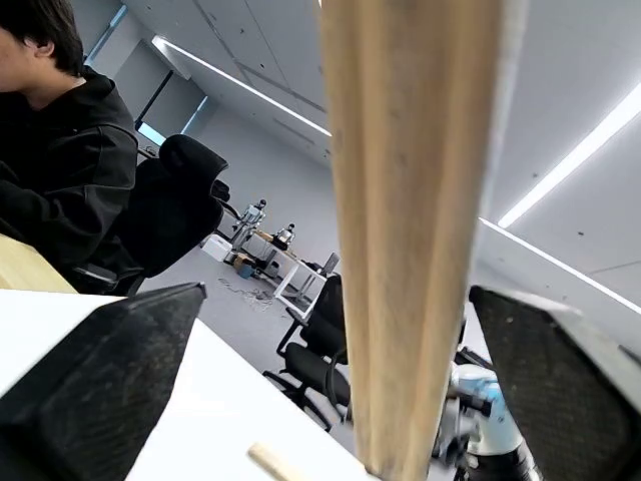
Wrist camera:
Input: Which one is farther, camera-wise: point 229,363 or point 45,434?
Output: point 229,363
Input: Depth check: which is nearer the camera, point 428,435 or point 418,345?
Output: point 418,345
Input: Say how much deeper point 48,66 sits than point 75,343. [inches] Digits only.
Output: 24.9
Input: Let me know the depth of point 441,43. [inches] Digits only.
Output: 2.4
